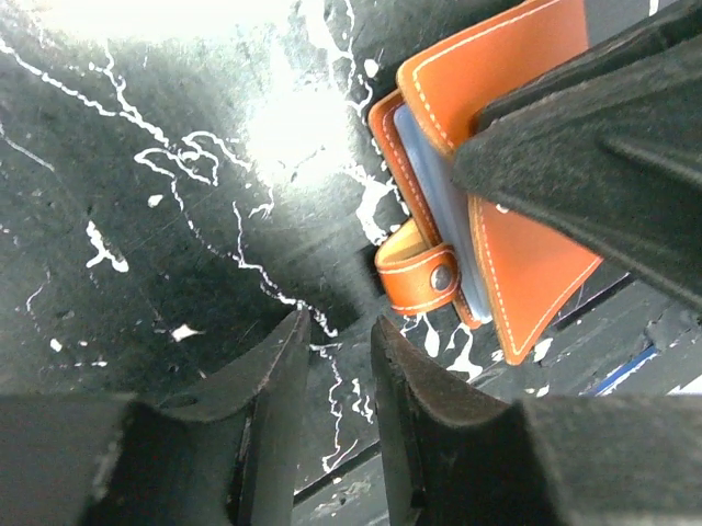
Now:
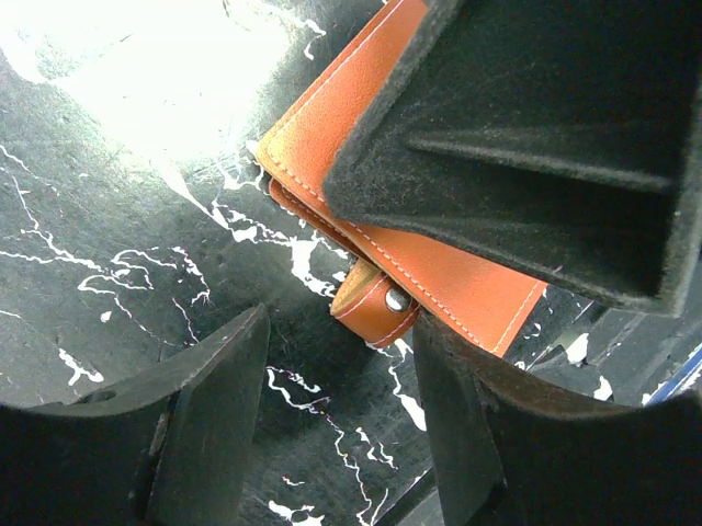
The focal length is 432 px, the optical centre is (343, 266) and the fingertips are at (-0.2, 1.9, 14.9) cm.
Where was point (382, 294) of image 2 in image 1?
[431, 267]
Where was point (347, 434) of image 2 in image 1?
[343, 383]
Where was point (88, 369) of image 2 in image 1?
[114, 254]
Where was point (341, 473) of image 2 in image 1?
[324, 419]
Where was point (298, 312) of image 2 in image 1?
[346, 254]
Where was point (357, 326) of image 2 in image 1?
[394, 287]
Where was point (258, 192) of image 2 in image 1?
[357, 117]
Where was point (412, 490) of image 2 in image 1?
[374, 446]
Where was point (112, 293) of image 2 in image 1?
[171, 175]
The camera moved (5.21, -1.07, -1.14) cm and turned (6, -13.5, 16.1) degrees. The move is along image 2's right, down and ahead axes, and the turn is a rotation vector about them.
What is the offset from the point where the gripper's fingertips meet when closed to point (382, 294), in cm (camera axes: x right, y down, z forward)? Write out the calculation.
Match in image 1: (431, 267)
Lens distortion: small
Corrected for the turn = (431, 267) rotated by (-6, 13.5, -16.1) degrees = (547, 272)
Parallax in x = 547 − 382 = 165 px
Pixels from centre = 547 − 343 = 204 px
Depth = (focal length × move right − pixels from centre × move ahead) / parallax = (432 × 5.21 − 204 × (-1.14)) / 165 = (2250.72 − (-232.56)) / 165 = 2483.28 / 165 = 15.1 cm
Right of the camera = (x − centre x) × depth / focal length = (382 − 343) × 15.1 / 432 = 1.4 cm
Down from the camera = (y − centre y) × depth / focal length = (294 − 266) × 15.1 / 432 = 1.0 cm
From the fingertips = (right, down, depth) − fingertips = (1.4, 1.0, 15.1) − (-0.2, 1.9, 14.9) = (1.6, -0.9, 0.2) cm
Between the fingers? maybe
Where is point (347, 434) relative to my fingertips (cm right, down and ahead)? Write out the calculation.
Match in image 1: (343, 383)
Lens distortion: small
Corrected for the turn = (343, 383) rotated by (-6, 13.5, -16.1) degrees = (489, 418)
Parallax in x = 489 − 347 = 142 px
Pixels from centre = 489 − 343 = 146 px
Depth = (focal length × move right − pixels from centre × move ahead) / parallax = (432 × 5.21 − 146 × (-1.14)) / 142 = (2250.72 − (-166.44)) / 142 = 2417.16 / 142 = 17.0 cm
Right of the camera = (x − centre x) × depth / focal length = (347 − 343) × 17.0 / 432 = 0.2 cm
Down from the camera = (y − centre y) × depth / focal length = (434 − 266) × 17.0 / 432 = 6.6 cm
From the fingertips = (right, down, depth) − fingertips = (0.2, 6.6, 17.0) − (-0.2, 1.9, 14.9) = (0.4, 4.7, 2.1) cm
Between the fingers? no
